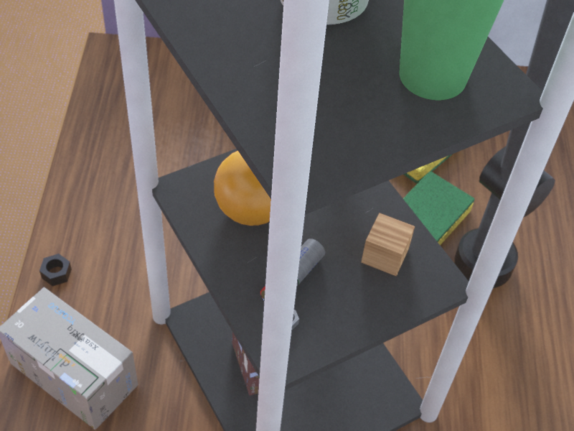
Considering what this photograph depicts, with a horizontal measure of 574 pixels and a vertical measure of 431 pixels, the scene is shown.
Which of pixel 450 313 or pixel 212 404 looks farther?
pixel 450 313

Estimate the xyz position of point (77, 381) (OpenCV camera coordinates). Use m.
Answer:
(-0.215, 0.170, 0.919)

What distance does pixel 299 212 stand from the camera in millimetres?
532

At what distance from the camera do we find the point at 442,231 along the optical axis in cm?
112.6

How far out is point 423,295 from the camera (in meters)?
0.800

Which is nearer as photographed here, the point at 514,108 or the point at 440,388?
the point at 514,108

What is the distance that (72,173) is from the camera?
1.185 metres

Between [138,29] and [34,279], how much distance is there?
0.477 metres

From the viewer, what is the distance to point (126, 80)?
0.746 metres

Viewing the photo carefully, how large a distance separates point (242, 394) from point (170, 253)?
21.6 cm

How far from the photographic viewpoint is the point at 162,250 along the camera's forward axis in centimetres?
94.3

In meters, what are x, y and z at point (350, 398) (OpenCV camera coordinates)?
(0.071, 0.203, 0.997)

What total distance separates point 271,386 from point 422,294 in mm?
177

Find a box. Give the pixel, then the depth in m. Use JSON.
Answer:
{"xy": [69, 357], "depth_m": 0.935}

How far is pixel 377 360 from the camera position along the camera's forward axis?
3.372 ft

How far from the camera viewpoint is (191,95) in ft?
4.218

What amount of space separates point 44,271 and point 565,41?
0.706 meters

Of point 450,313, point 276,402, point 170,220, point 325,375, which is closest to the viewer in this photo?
point 276,402
